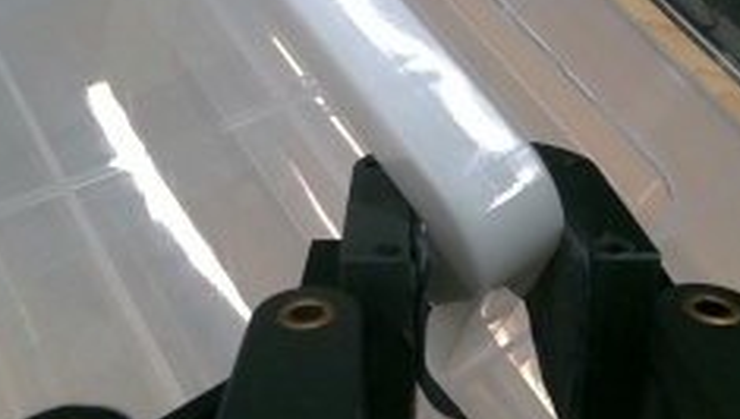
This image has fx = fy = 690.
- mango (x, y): no mango in view
